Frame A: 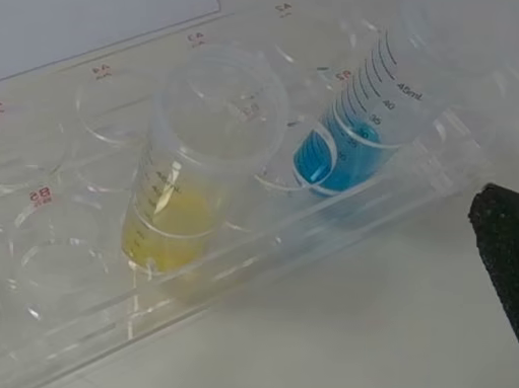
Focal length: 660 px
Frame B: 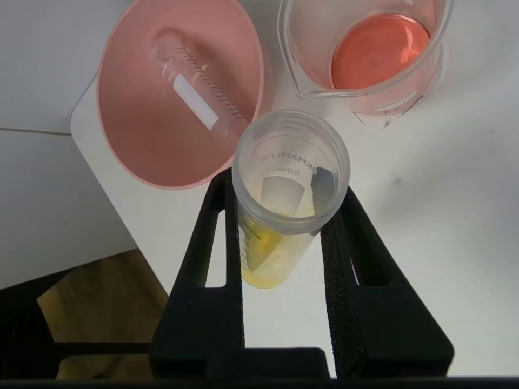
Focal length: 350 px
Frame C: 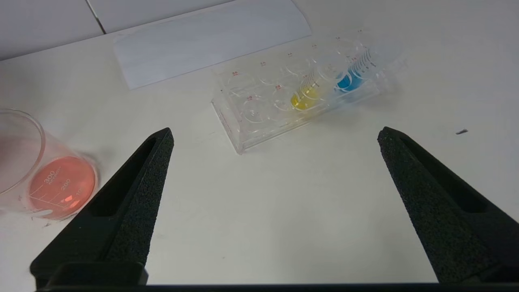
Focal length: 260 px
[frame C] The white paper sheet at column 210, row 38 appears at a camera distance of 40.8 centimeters.
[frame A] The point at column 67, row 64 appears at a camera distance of 30.5 centimeters.
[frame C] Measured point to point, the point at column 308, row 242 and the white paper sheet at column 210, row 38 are 32.5 centimeters apart.
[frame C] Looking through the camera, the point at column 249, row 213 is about 31.1 centimeters away.
